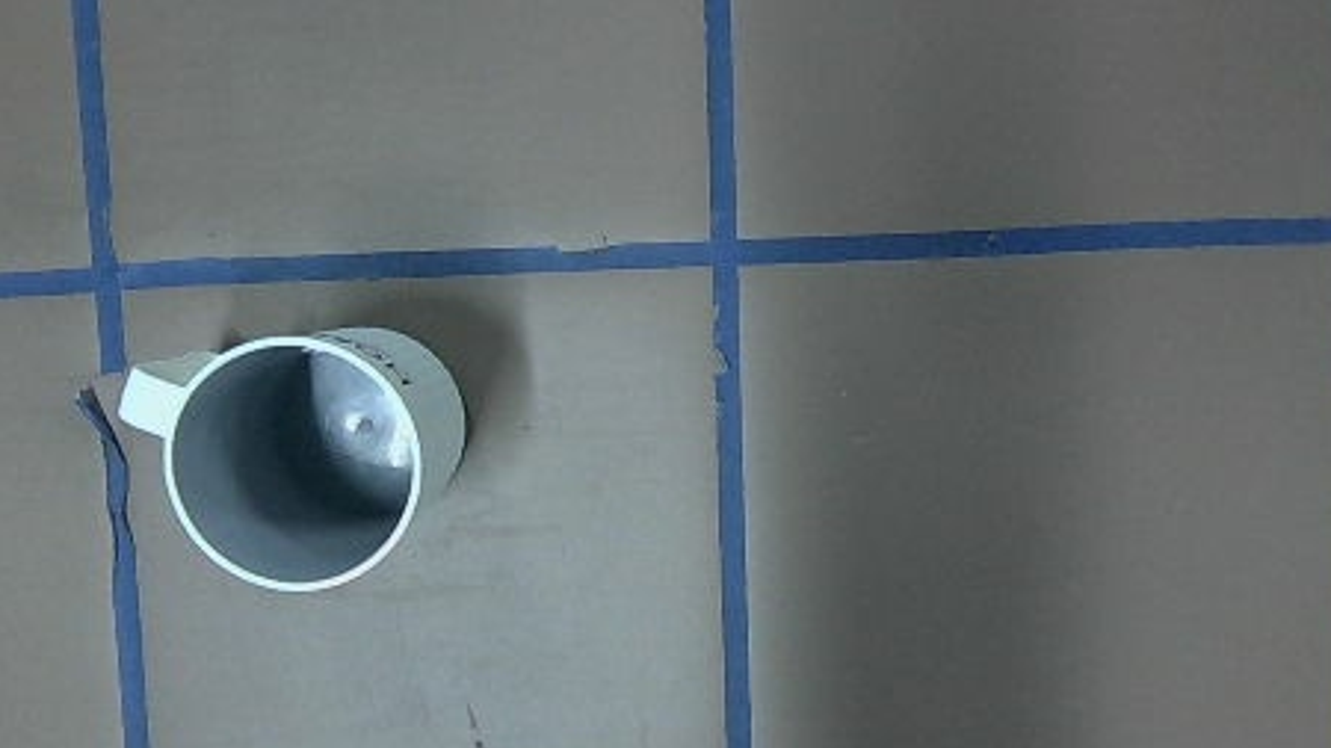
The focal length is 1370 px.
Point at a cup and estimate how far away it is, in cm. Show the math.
Pixel: (312, 444)
Endpoints: (169, 490), (464, 427)
Apparent size = sqrt((464 - 169)**2 + (490 - 427)**2) = 302 px
True size ~ 10.7 cm
Distance = focal length * true size / apparent size = 1370 * 10.7 / 302 = 48.5 cm
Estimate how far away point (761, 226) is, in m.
0.524
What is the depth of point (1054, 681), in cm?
53.5
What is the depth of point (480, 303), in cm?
53.1
